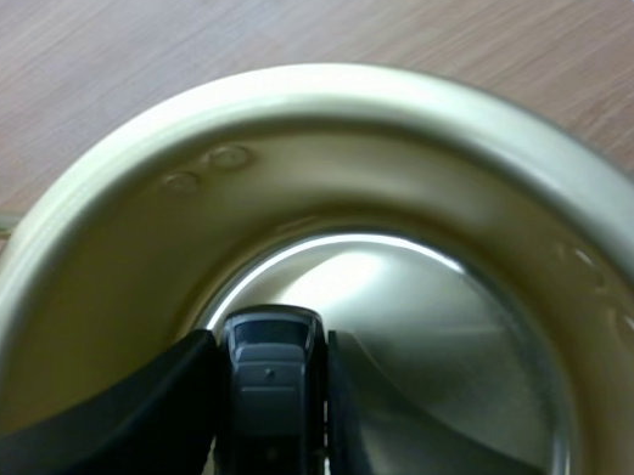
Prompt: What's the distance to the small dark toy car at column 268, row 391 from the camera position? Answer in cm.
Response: 10.2 centimeters.

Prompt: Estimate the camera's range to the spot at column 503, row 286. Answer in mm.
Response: 133 millimeters.

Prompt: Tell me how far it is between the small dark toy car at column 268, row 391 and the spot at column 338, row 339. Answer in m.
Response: 0.020 meters.

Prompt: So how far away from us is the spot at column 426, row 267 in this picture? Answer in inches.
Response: 5.7 inches.

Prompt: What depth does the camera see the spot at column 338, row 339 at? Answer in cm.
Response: 11.1 centimeters.

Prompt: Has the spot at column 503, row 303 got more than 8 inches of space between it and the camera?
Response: No.

